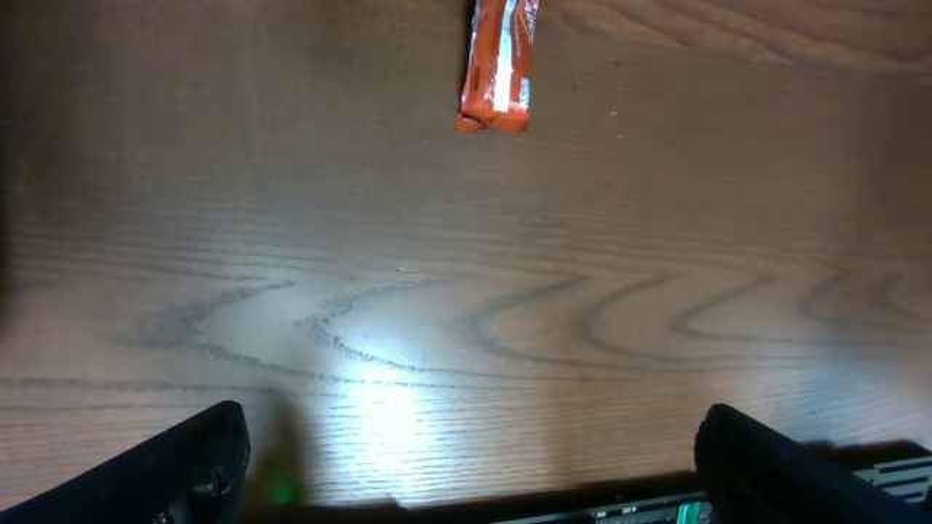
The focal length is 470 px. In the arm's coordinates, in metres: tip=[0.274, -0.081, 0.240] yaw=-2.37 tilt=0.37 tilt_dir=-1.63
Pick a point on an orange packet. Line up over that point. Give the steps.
Orange packet: pixel (497, 86)
Where the gripper would land: (368, 237)
Error right in the picture ≈ 0.082 m
Error up in the picture ≈ 0.102 m
Picture right, in the arm's axes = (cos(yaw), sin(yaw)) = (cos(-2.37), sin(-2.37)) = (-0.717, -0.697)
Picture up, in the arm's axes = (-sin(yaw), cos(yaw)) = (0.697, -0.717)
Move = error right × picture right + error up × picture up = 0.082 × (-0.717, -0.697) + 0.102 × (0.697, -0.717) = (0.012, -0.130) m
Target = tip + move = (0.274, -0.081) + (0.012, -0.130) = (0.286, -0.211) m
Length of the move = √(0.012² + (-0.130)²) = 0.131 m
Already lined up (within 0.02 m)? 0.131 ≥ 0.02, so no
